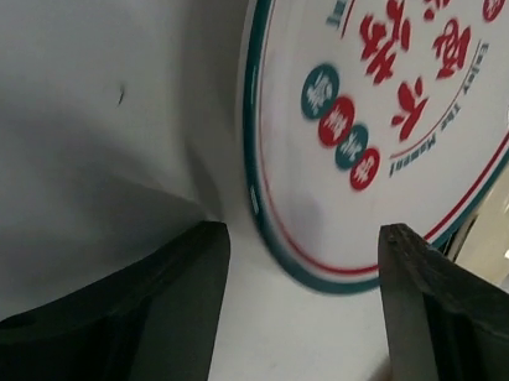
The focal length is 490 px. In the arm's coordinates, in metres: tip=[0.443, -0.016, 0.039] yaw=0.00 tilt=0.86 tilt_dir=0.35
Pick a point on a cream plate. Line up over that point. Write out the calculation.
Cream plate: pixel (415, 0)
Spot straight below the gripper: (278, 216)
Offset right in the image ~ 0.070 m
Offset up in the image ~ 0.053 m
Image right, in the arm's axes = (cos(yaw), sin(yaw)) = (cos(0.00), sin(0.00)) = (1.000, 0.000)
Image up, in the arm's axes = (-sin(yaw), cos(yaw)) = (0.000, 1.000)
Move = offset right * image right + offset up * image up = 0.070 * (1.000, 0.000) + 0.053 * (0.000, 1.000) = (0.070, 0.053) m
Goal = tip + move = (0.443, -0.016) + (0.070, 0.053) = (0.513, 0.037) m
Distance to move = sqrt(0.070**2 + 0.053**2) = 0.088 m
Already lined up (within 0.02 m)? 0.088 >= 0.02, so no
